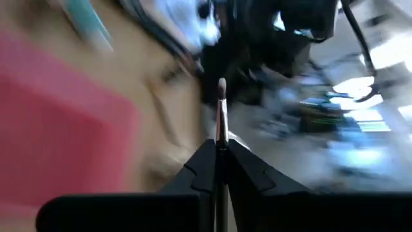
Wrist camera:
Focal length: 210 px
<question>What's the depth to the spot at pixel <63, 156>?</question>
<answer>29.9 cm</answer>
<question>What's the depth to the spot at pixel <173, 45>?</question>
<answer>68.1 cm</answer>
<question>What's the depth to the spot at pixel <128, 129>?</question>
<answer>40.9 cm</answer>
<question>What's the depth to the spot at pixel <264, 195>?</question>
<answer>5.7 cm</answer>
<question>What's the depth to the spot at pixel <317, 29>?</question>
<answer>25.8 cm</answer>
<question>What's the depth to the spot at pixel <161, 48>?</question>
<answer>64.6 cm</answer>
